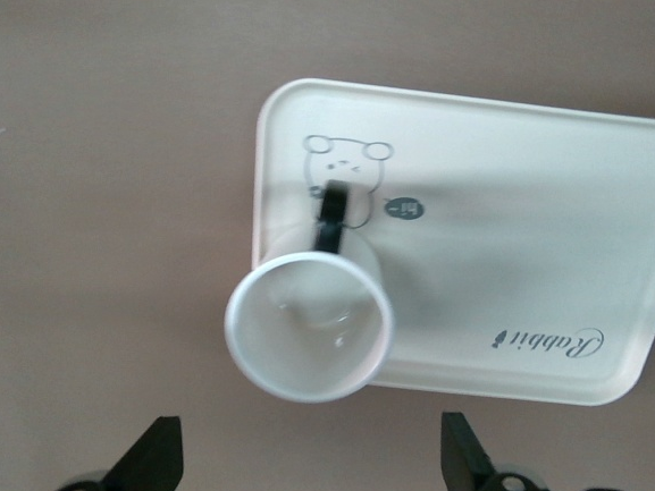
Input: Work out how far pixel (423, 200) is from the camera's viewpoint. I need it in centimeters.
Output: 30.9 centimeters.
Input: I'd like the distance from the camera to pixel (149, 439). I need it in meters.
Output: 0.131 meters.
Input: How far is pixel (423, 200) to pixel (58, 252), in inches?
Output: 10.8 inches.
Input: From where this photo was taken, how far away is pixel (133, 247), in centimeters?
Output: 33.3 centimeters.
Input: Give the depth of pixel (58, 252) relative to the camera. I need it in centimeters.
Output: 33.7 centimeters.
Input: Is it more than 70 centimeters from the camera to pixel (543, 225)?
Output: Nope.
